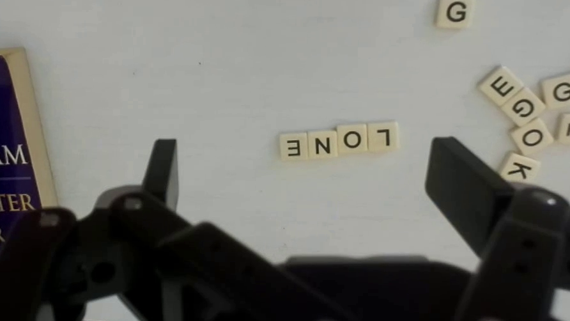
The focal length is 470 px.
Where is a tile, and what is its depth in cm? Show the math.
Location: (525, 107)
Edges: (512, 119), (536, 96)
Span in the image = sqrt((536 - 512)**2 + (119 - 96)**2) = 33 px
True span ~ 1.9 cm
Distance = focal length * true span / span in the image = 470 * 1.9 / 33 = 27.1 cm
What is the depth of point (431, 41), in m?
0.284
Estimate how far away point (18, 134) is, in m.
0.308
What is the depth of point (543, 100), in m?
0.283
